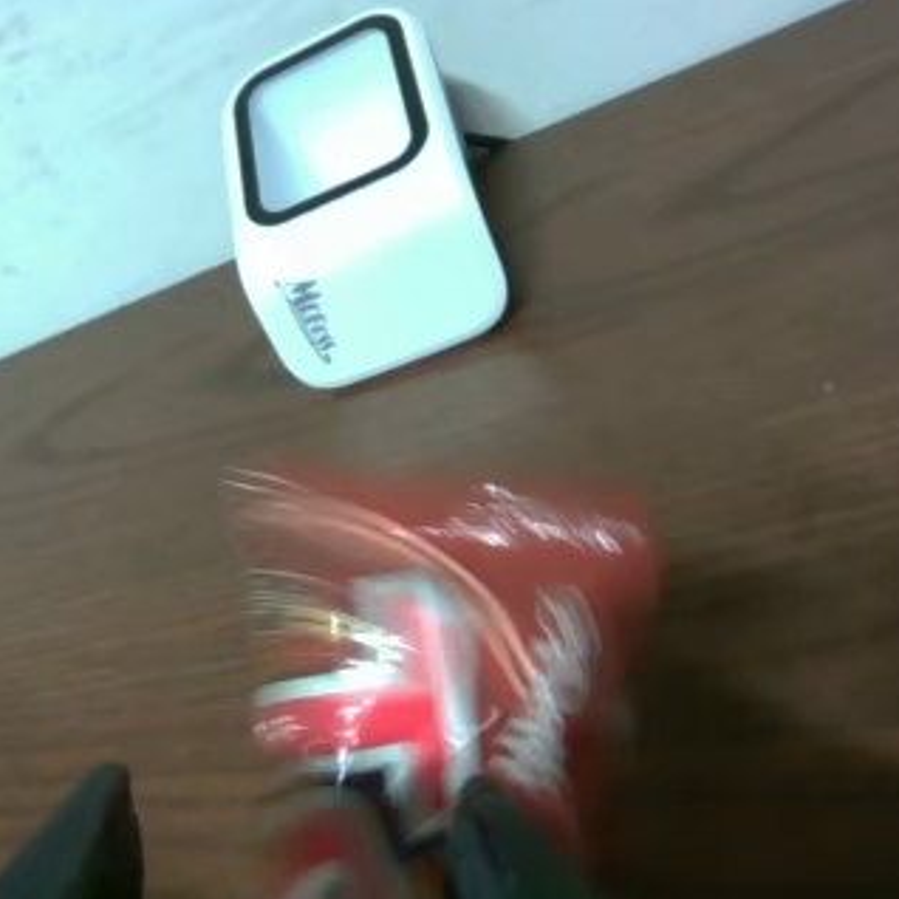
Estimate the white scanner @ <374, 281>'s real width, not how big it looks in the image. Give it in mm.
It measures about 81 millimeters.
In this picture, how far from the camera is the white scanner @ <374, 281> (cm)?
The white scanner @ <374, 281> sits about 31.0 centimeters away.
